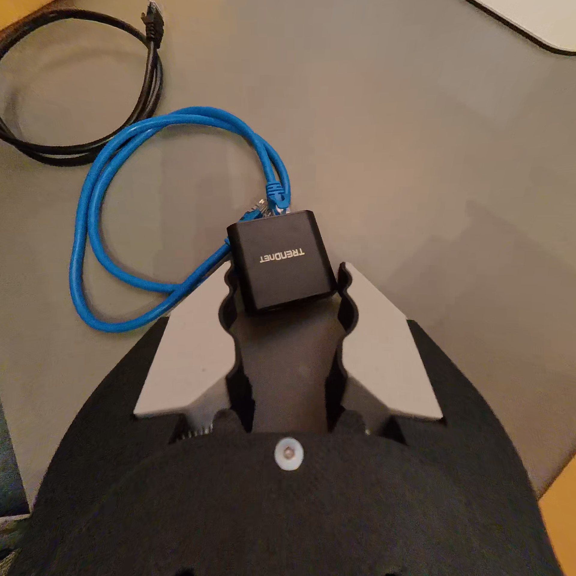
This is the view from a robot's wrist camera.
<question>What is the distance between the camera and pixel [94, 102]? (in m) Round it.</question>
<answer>0.21 metres</answer>
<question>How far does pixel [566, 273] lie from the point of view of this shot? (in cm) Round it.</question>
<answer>14 centimetres</answer>
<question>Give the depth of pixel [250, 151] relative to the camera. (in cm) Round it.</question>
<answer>19 centimetres</answer>
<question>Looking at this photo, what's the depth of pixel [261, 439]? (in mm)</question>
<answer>52 millimetres</answer>
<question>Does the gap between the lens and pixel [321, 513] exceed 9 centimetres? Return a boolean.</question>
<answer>false</answer>
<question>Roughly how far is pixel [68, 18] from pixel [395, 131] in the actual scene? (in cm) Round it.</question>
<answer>35 centimetres</answer>
